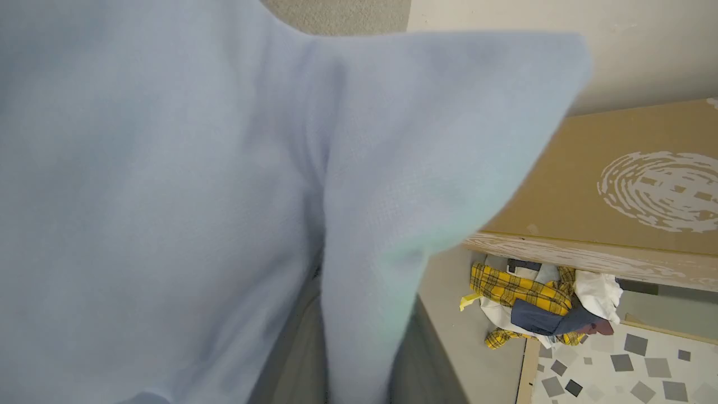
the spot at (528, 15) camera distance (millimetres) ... 363
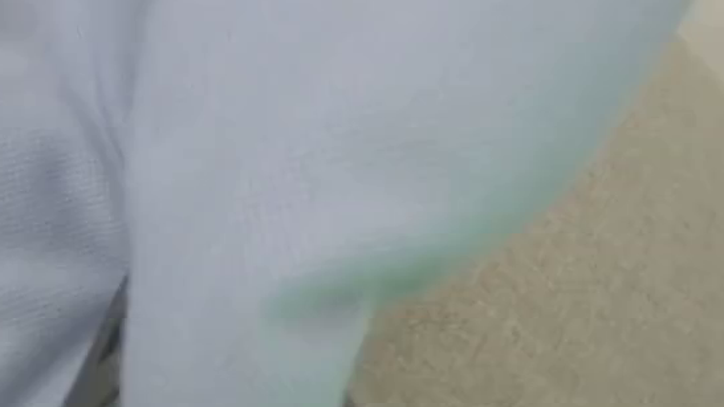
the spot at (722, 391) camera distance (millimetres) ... 269
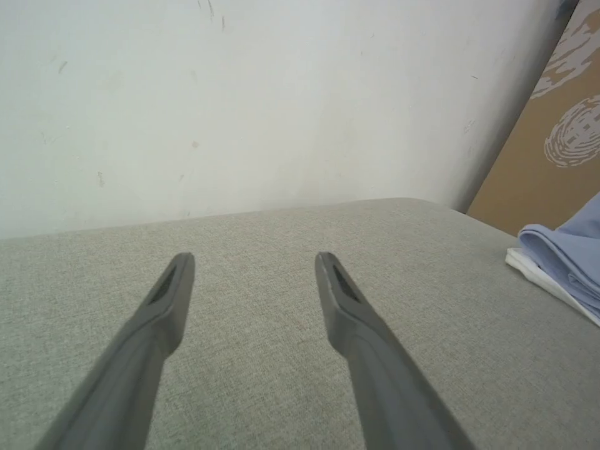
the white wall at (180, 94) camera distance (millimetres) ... 376
